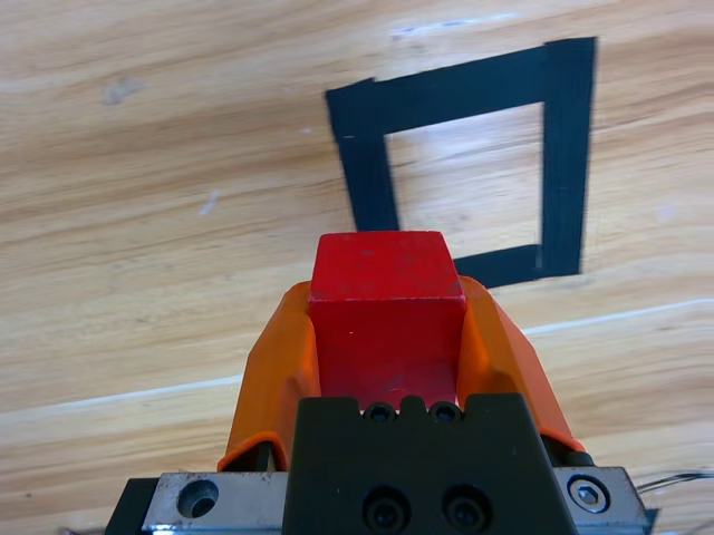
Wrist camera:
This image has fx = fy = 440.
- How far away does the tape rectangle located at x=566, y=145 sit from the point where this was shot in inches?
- 7.0 inches
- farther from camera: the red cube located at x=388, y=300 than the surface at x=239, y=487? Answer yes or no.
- yes
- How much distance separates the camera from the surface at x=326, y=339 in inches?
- 4.6 inches
